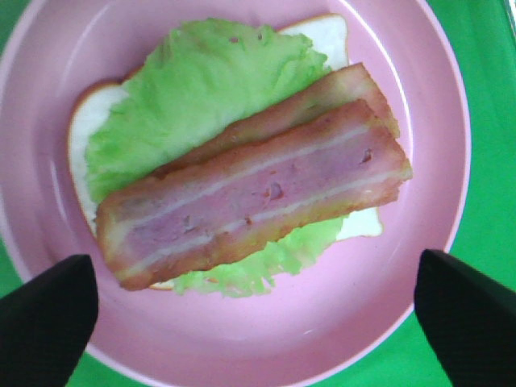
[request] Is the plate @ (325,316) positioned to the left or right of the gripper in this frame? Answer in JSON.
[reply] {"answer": "right"}
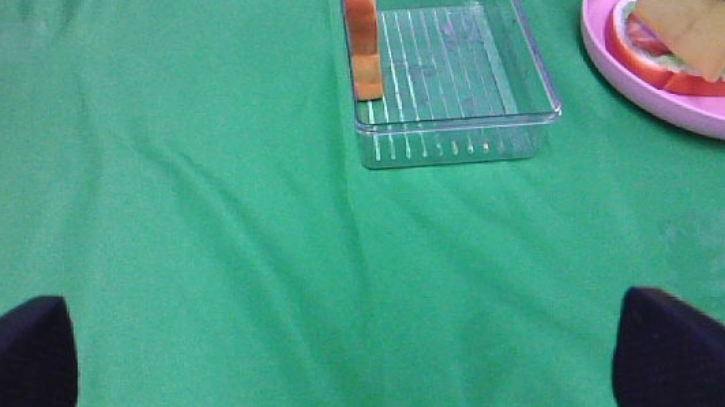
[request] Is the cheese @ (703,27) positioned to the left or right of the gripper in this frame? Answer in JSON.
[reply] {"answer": "right"}
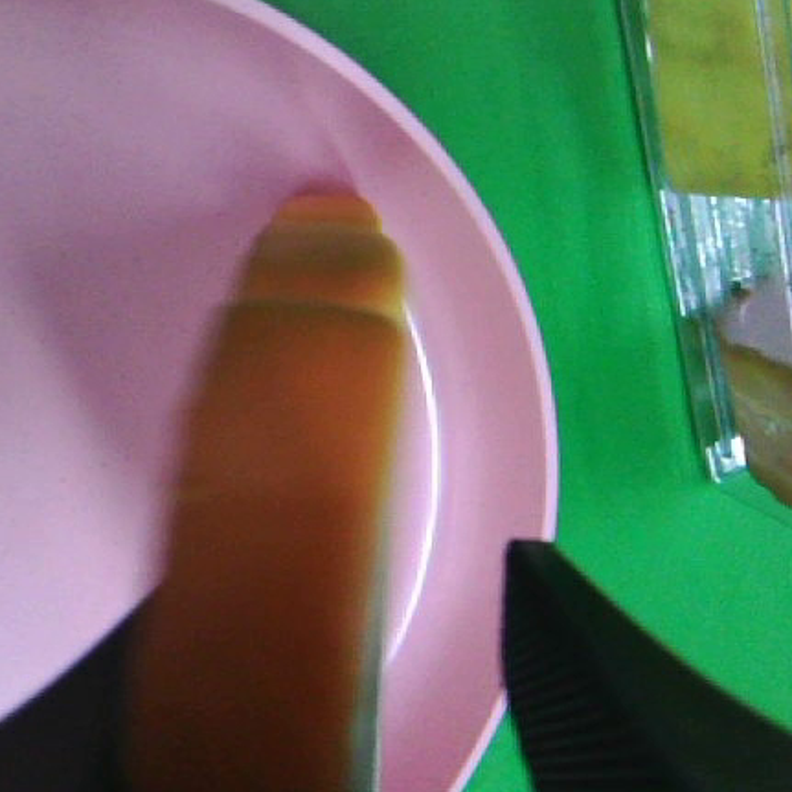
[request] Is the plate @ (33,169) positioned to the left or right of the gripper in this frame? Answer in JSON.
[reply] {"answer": "left"}
